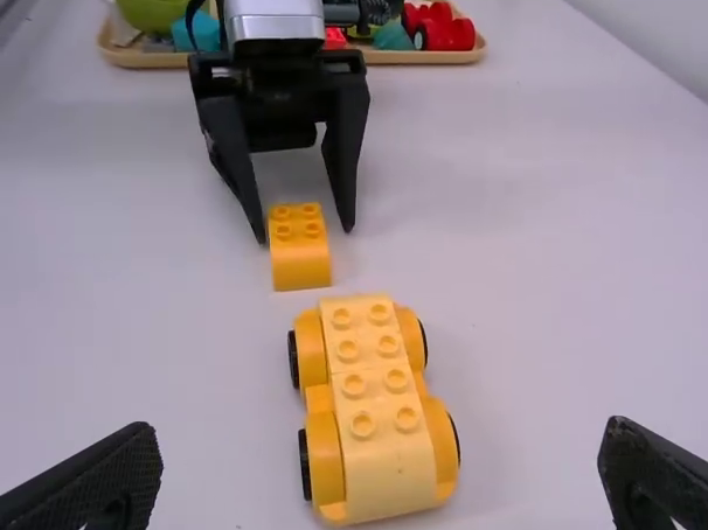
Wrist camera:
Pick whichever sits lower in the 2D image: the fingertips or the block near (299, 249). the fingertips
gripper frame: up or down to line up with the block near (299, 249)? down
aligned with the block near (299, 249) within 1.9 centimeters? no
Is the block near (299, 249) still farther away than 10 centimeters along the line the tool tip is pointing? yes
